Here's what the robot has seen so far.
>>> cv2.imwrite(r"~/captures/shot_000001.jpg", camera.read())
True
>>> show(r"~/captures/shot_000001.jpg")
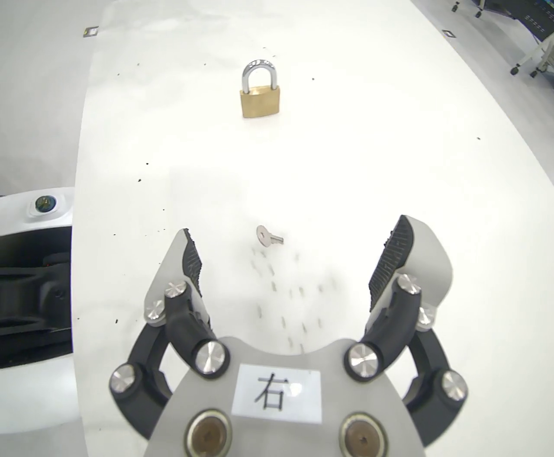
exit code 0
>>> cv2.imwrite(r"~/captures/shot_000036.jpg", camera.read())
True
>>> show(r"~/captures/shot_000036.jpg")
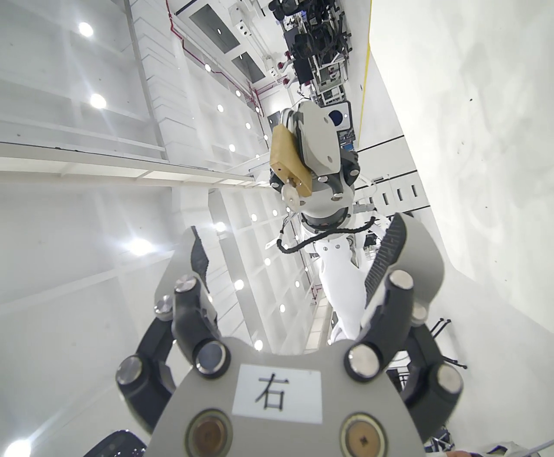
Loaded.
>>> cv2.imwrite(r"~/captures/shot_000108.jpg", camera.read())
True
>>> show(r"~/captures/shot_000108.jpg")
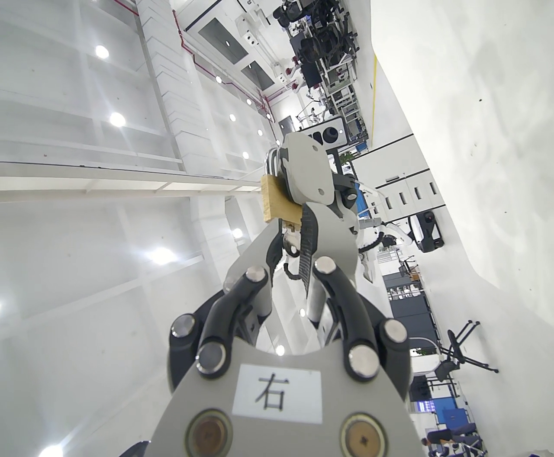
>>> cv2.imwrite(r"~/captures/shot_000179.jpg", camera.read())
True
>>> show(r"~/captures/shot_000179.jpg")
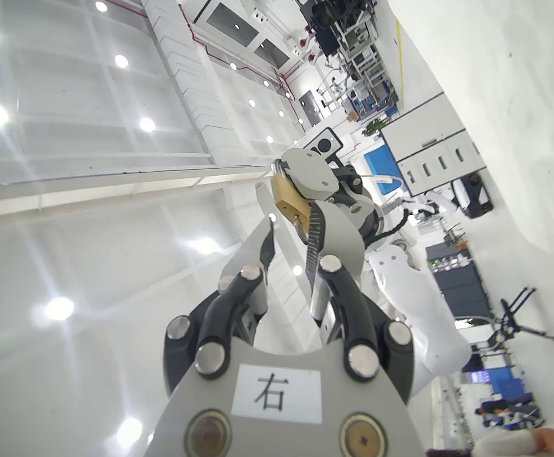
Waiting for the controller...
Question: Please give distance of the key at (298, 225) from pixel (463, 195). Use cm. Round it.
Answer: 319cm

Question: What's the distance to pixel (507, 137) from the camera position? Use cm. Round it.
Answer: 29cm

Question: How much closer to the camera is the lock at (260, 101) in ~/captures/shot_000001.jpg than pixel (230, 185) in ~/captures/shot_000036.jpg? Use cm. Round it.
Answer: 526cm

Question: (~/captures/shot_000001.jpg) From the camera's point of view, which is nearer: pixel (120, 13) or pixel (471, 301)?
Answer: pixel (471, 301)

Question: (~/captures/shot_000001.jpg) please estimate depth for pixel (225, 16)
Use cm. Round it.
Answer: 32cm

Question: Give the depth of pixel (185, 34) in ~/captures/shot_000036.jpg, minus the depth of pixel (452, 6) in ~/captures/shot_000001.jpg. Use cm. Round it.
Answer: 358cm

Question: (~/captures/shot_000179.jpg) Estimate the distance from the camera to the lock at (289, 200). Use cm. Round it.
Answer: 17cm

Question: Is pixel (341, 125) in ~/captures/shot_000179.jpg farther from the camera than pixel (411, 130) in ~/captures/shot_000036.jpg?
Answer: yes

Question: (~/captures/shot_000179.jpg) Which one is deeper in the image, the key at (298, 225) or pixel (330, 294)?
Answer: the key at (298, 225)

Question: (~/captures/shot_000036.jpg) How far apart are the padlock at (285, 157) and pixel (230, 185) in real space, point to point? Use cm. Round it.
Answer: 552cm

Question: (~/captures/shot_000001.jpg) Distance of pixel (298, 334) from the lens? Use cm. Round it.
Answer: 17cm

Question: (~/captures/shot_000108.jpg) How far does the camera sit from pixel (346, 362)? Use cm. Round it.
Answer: 6cm

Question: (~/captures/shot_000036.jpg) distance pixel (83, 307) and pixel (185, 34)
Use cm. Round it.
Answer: 700cm

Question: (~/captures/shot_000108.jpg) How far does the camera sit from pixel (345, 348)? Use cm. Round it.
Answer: 7cm

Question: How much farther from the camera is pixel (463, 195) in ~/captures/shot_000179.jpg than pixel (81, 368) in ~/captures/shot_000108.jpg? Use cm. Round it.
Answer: 54cm

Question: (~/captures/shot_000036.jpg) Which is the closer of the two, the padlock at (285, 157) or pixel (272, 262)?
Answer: the padlock at (285, 157)

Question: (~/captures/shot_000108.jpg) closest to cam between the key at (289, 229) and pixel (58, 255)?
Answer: the key at (289, 229)

